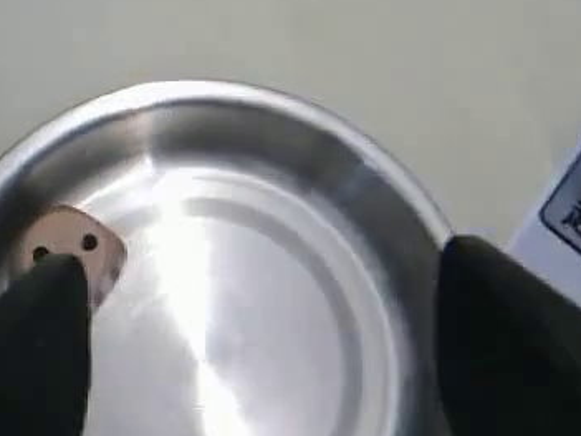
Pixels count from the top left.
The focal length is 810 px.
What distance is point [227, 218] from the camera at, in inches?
I'd say 12.2in.
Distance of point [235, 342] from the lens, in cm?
Roughly 29.9cm from the viewpoint.
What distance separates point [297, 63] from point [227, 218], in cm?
Looks like 7.4cm.
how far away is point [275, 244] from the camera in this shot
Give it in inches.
Approximately 12.3in.
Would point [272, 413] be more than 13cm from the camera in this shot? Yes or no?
Yes
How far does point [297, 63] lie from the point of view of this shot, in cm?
Roughly 33.7cm.
